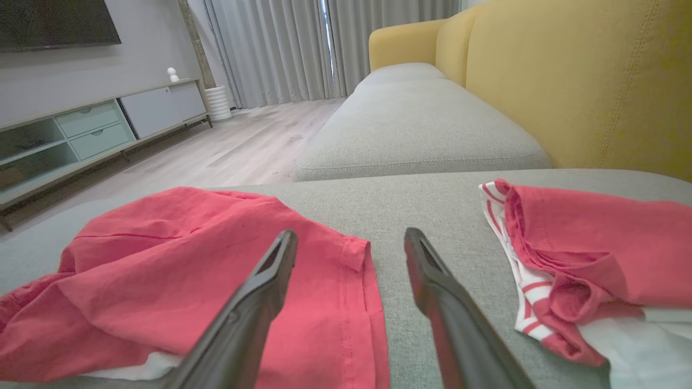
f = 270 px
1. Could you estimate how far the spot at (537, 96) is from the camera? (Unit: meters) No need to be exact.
roughly 0.61 m
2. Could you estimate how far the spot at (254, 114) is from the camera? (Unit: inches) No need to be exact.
roughly 127 in
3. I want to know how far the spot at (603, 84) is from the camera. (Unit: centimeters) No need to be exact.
roughly 42 cm
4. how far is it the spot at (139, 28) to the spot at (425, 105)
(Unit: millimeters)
roughly 3020 mm
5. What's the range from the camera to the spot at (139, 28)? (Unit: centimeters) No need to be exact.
roughly 237 cm
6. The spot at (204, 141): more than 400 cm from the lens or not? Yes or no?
no
